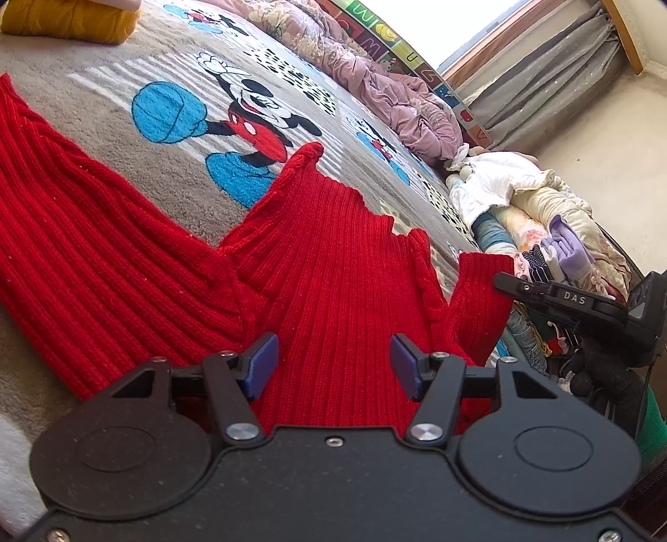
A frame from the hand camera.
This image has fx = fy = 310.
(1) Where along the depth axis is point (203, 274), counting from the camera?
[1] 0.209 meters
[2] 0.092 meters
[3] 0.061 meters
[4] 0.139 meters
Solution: [4]
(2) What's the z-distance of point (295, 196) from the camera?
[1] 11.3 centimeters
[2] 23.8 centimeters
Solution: [2]
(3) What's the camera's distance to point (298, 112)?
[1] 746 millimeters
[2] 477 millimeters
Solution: [2]
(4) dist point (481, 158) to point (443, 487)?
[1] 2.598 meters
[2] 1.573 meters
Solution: [2]
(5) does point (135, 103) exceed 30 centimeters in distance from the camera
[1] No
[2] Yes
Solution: [1]
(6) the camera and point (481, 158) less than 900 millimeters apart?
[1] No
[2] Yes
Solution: [1]
